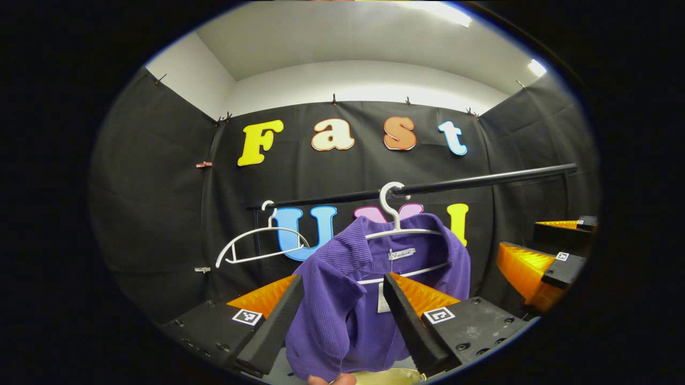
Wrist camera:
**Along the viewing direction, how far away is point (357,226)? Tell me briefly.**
Point (357,226) is at a depth of 0.268 metres.

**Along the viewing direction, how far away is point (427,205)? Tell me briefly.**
Point (427,205) is at a depth of 0.832 metres.

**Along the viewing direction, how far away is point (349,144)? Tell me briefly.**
Point (349,144) is at a depth of 0.876 metres.

